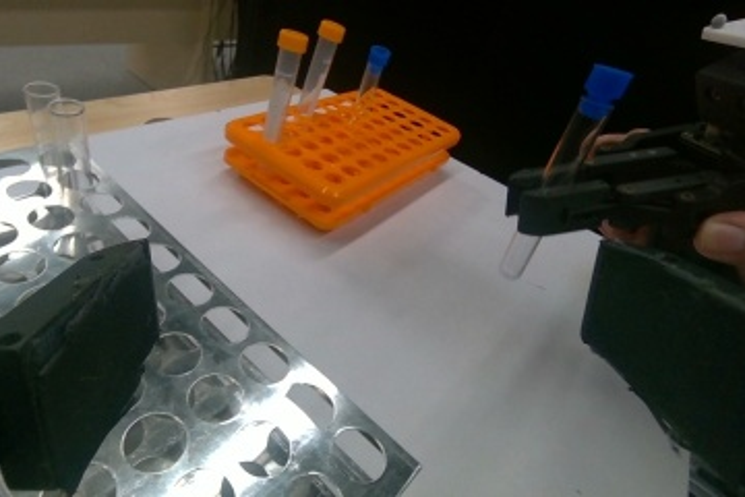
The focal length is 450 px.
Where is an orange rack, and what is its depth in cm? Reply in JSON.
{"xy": [354, 150], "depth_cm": 39.1}
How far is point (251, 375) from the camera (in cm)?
16.5
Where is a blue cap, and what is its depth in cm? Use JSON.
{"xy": [607, 81], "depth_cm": 19.3}
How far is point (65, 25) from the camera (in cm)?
139.4
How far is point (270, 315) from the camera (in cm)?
28.8
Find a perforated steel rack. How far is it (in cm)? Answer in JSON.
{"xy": [239, 427], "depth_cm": 14.9}
